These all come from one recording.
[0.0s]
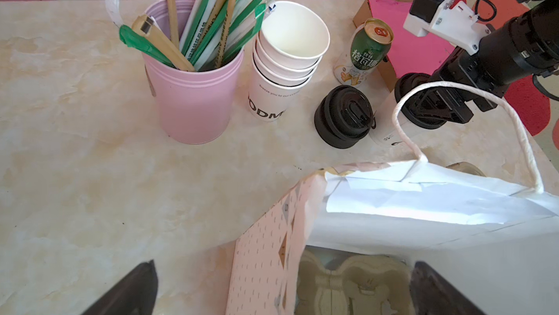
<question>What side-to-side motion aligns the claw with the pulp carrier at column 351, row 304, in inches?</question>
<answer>3.5 inches right or so.</answer>
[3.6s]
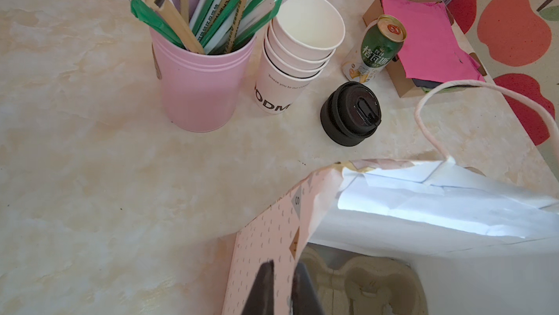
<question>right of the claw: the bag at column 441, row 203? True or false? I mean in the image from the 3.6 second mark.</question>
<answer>True.</answer>
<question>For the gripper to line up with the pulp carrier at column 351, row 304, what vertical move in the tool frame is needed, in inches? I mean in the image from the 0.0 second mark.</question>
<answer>The pulp carrier at column 351, row 304 is 9.8 inches down.</answer>
